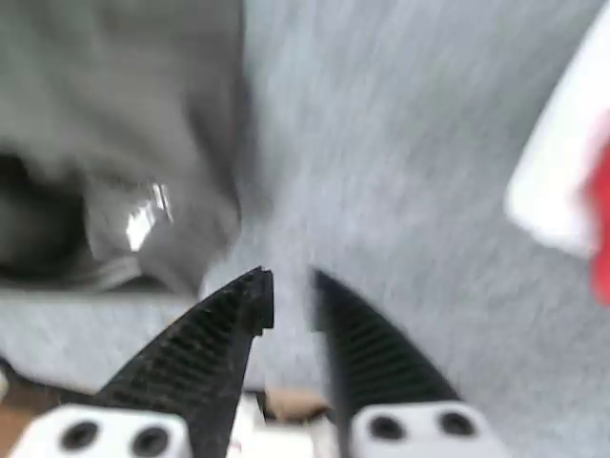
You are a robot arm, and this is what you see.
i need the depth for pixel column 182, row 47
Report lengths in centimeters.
14.4 cm
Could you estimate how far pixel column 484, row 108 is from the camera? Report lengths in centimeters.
15.0 cm
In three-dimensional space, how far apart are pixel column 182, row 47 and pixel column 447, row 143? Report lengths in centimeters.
9.8 cm
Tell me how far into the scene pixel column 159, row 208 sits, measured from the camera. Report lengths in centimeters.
18.4 cm
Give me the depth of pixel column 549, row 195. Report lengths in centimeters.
14.3 cm
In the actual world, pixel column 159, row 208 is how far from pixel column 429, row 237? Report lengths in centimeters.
11.6 cm
